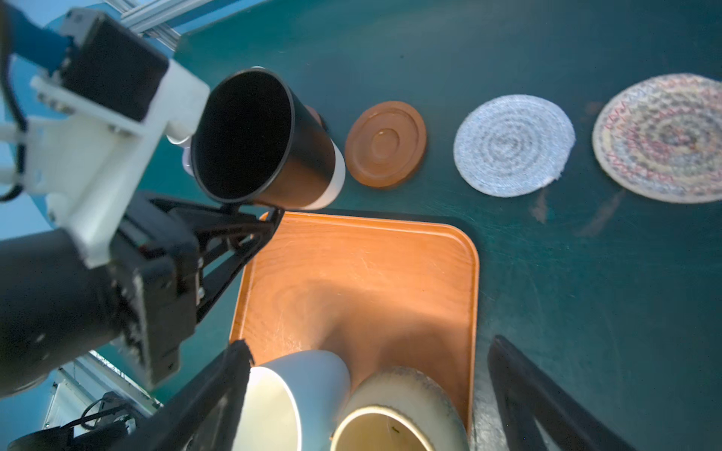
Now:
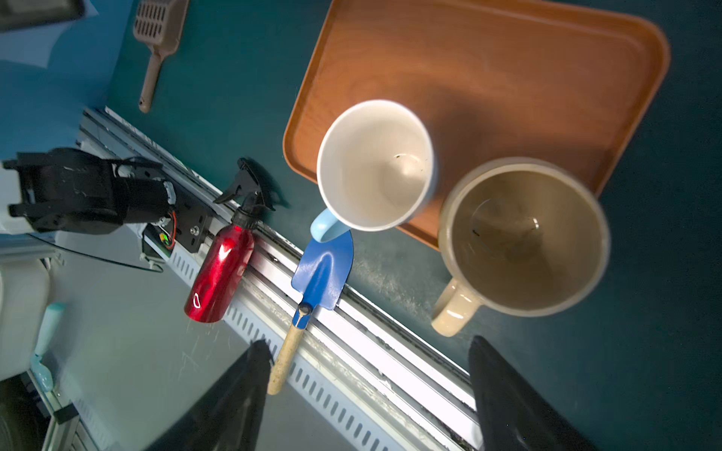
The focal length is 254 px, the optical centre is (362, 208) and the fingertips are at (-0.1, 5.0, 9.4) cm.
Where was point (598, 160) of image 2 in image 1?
[464, 334]
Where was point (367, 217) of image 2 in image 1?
out of view
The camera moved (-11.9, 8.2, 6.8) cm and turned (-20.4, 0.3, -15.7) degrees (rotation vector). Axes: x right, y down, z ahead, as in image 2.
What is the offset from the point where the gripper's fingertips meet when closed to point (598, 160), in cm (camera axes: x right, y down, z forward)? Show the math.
Same point in image 1: (464, 334)
Lens distortion: small
Without the rotation = (464, 334) rotated by (20.4, -0.3, 15.7) degrees = (429, 255)
Disparity in x = 429 - 598 = -169 px
Pixels from centre = 429 - 362 = 67 px
Depth = (focal length × move right - pixels from centre × move ahead) / disparity = (254 × (-11.9) - 67 × 6.8) / (-169) = (-3022.6 - 455.6) / (-169) = -3478.2 / (-169) = 20.6 cm
Right of the camera ≈ 19.2 cm
Down from the camera ≈ -3.6 cm
From the fingertips = (right, down, depth) - fingertips = (19.2, -3.6, 20.6) - (-0.1, 5.0, 9.4) = (19.3, -8.6, 11.2) cm
Would closing now pinch that exact spot? no
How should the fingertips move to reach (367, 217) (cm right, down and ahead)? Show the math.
Same point in image 1: out of view, so can't triangulate
Depth by eye ≈ 19.3 cm
Right of the camera = (x - centre x) × depth / focal length = (367 - 362) × 19.3 / 254 = 0.4 cm
Down from the camera = (y - centre y) × depth / focal length = (217 - 208) × 19.3 / 254 = 0.7 cm
From the fingertips = (right, down, depth) - fingertips = (0.4, 0.7, 19.3) - (-0.1, 5.0, 9.4) = (0.5, -4.3, 9.9) cm
Would closing now pinch that exact spot? no
